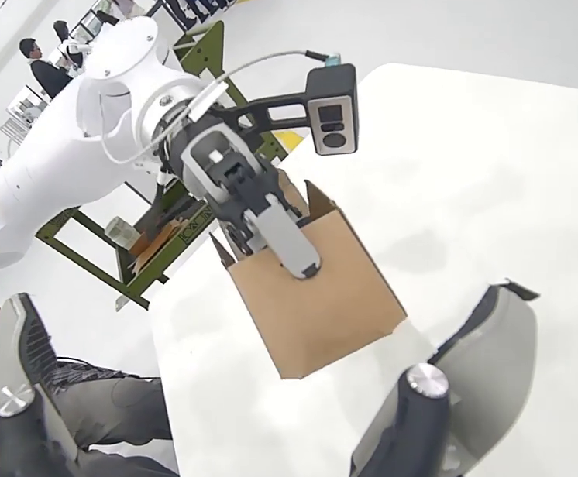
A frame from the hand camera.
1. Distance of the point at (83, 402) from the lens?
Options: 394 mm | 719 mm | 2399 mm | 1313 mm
719 mm
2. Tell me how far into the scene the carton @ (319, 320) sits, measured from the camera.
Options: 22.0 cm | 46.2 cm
22.0 cm
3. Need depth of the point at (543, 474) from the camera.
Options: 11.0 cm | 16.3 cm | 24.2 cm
24.2 cm
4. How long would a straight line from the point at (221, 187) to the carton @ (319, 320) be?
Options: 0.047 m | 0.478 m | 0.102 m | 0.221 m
0.102 m
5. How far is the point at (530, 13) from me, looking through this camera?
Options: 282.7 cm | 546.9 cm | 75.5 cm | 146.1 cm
146.1 cm
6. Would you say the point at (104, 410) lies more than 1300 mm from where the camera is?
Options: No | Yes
No
